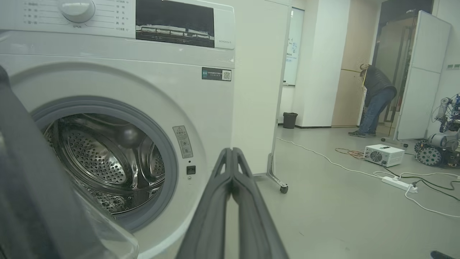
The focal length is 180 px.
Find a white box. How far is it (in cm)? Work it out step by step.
Location: (384, 155)
Edges: (364, 150), (401, 160)
Apparent size = √((401 - 364)² + (160 - 150)²) = 38 px
Physical size ≈ 38.0 cm
Distance from the camera = focal length · physical size / apparent size = 180 · 38.0 / 38 = 180.0 cm
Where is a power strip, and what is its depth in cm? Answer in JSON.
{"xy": [395, 183], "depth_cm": 137.7}
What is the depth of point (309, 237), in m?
0.840
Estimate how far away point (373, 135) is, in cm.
310.9
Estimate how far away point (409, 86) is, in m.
2.687
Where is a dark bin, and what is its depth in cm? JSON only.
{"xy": [289, 120], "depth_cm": 327.9}
